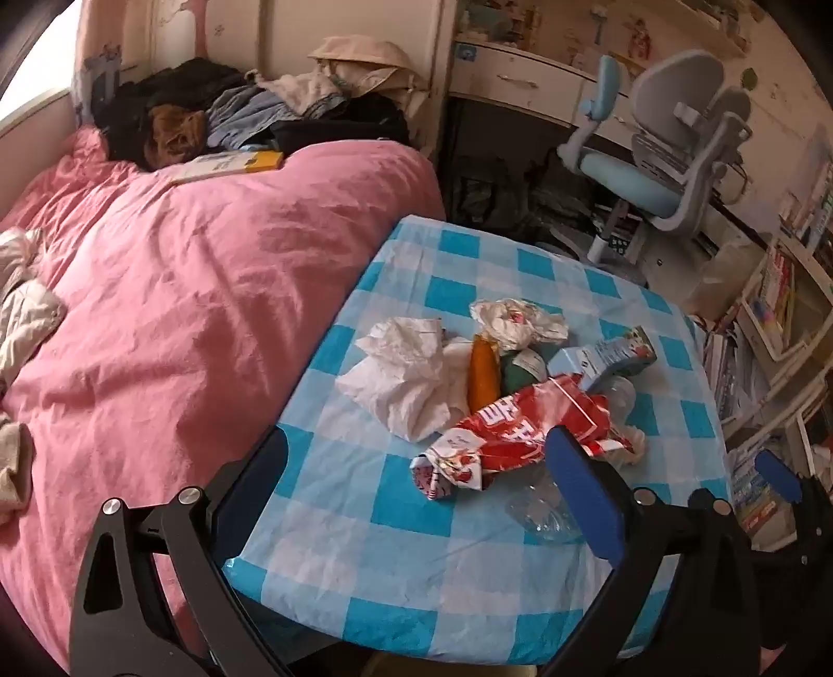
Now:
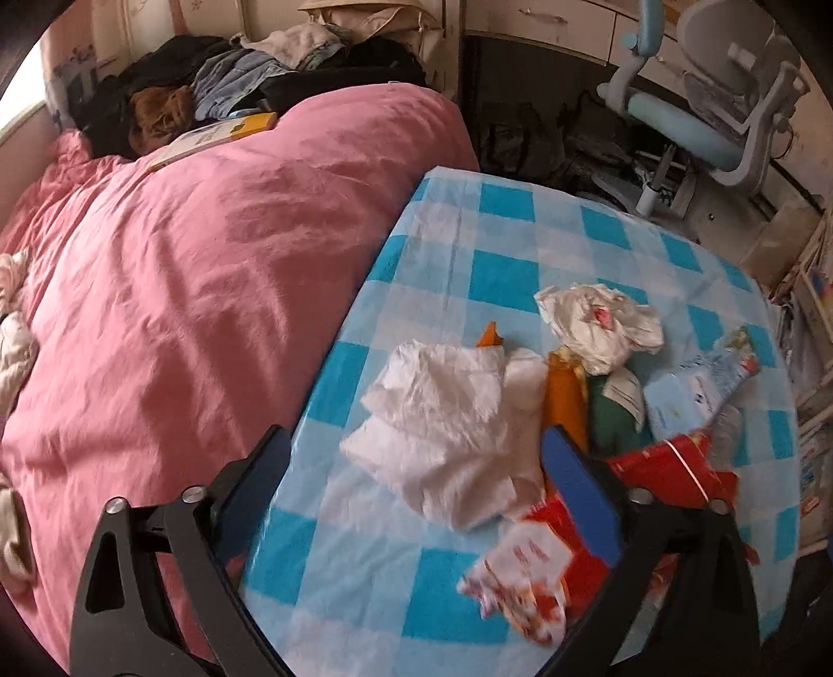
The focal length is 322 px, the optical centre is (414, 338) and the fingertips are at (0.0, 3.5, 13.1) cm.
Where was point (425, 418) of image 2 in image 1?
[392, 351]
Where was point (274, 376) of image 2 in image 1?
[291, 340]
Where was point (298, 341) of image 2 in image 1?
[308, 320]
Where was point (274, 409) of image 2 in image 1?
[289, 362]
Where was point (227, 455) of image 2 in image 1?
[255, 385]
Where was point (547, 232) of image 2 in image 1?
[487, 266]
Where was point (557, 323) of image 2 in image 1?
[482, 319]
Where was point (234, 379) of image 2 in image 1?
[263, 338]
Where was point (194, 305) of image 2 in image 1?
[236, 288]
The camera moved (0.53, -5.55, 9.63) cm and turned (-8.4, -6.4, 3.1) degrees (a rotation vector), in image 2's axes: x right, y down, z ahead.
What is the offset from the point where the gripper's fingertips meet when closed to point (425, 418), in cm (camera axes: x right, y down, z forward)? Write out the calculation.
Match in image 1: (392, 351)
Lens distortion: small
Without the rotation = (392, 351) rotated by (8.4, 6.4, -3.1) degrees = (427, 304)
Parallax in y = 304 - 418 = -114 px
Pixels from centre = 304 - 338 = -34 px
Depth = (focal length × move down - pixels from centre × move ahead) / parallax = (322 × (-5.55) - (-34) × 9.63) / (-114) = (-1787.1 - (-327.42)) / (-114) = -1459.68 / (-114) = 12.8 cm
Right of the camera = (x - centre x) × depth / focal length = (425 - 414) × 12.8 / 322 = 0.4 cm
Down from the camera = (y - centre y) × depth / focal length = (418 - 338) × 12.8 / 322 = 3.2 cm
Offset = (right, down, depth) - fingertips = (0.4, 3.2, 12.8) - (0.0, 3.5, 13.1) = (0.4, -0.3, -0.3) cm
If I closed now, would that point be between the fingertips? yes
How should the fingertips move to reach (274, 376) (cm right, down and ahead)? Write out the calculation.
Match in image 1: (291, 340)
Lens distortion: small
Without the rotation = (291, 340) rotated by (8.4, 6.4, -3.1) degrees = (329, 299)
Parallax in y = 299 - 376 = -77 px
Pixels from centre = 299 - 338 = -39 px
Depth = (focal length × move down - pixels from centre × move ahead) / parallax = (322 × (-5.55) - (-39) × 9.63) / (-77) = (-1787.1 - (-375.57)) / (-77) = -1411.53 / (-77) = 18.3 cm
Right of the camera ≈ -8.6 cm
Down from the camera ≈ 2.3 cm
Offset = (right, down, depth) - fingertips = (-8.6, 2.3, 18.3) - (0.0, 3.5, 13.1) = (-8.6, -1.2, 5.2) cm
If I closed now, would that point be between the fingertips? no
